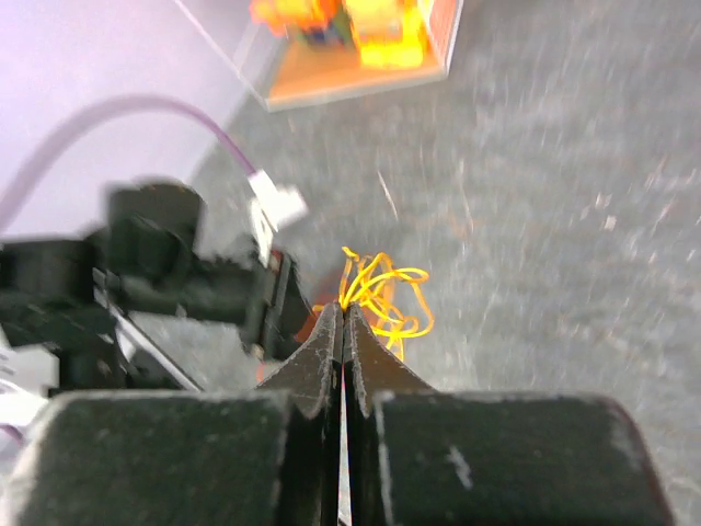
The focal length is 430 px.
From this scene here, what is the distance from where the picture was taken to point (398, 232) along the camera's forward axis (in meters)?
0.481

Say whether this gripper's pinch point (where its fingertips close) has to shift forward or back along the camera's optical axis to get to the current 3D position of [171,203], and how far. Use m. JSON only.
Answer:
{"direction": "forward", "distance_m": 0.167}

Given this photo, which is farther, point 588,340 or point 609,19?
point 609,19

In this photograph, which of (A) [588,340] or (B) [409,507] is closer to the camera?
(B) [409,507]

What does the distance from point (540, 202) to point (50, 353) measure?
0.499m

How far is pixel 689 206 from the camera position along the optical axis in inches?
14.04

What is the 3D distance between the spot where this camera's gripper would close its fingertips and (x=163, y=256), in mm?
218

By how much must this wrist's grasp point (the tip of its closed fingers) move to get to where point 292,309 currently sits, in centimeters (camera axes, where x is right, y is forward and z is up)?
(-4.7, 23.2, -2.3)

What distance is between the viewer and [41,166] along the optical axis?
610 millimetres

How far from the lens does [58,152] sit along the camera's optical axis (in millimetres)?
620

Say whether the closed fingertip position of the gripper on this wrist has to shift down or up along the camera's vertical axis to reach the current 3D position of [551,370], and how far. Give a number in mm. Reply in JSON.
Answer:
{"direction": "down", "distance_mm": 71}

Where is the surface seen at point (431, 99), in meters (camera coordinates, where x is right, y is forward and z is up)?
(0.104, 0.538, 0.207)

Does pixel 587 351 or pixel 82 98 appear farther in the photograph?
pixel 82 98

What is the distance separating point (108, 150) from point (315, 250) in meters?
0.401

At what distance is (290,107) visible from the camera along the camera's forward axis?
2.178ft

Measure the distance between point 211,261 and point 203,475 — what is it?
356mm

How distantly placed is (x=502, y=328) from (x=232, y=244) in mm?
377

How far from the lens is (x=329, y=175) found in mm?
566

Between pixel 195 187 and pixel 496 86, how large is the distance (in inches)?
18.69

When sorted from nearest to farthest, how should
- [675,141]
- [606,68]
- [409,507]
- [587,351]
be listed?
[409,507]
[587,351]
[675,141]
[606,68]

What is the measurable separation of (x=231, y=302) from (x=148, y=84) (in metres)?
0.500

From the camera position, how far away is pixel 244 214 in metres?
0.613

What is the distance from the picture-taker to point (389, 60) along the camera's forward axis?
0.580 meters

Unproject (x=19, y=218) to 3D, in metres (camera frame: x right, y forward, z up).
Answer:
(-0.477, 0.613, 0.065)

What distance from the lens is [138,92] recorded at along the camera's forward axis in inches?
26.42

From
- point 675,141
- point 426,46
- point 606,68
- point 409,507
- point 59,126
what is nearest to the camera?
point 409,507

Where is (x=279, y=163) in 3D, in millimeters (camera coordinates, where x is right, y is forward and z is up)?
(-100, 623, 145)
